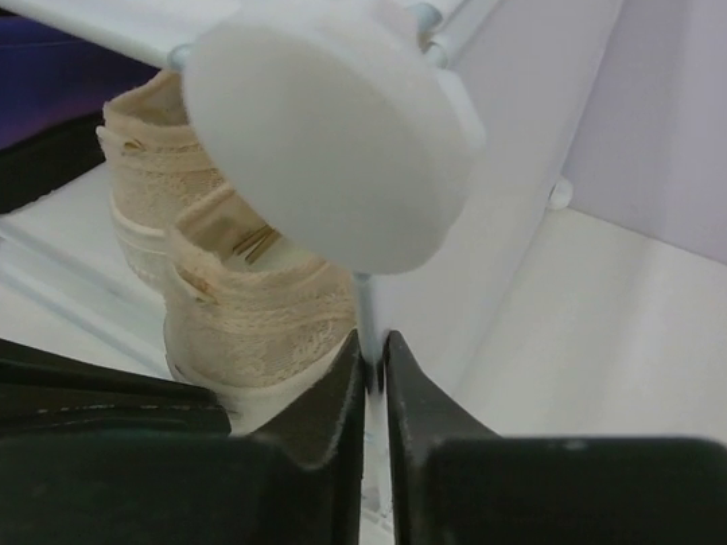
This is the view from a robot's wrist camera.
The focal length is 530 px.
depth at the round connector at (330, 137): 7.1 centimeters
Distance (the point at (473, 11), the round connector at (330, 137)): 4.8 centimeters
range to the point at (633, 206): 43.8 centimeters
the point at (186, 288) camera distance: 15.8 centimeters
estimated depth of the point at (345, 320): 17.1 centimeters
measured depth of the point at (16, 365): 13.1 centimeters
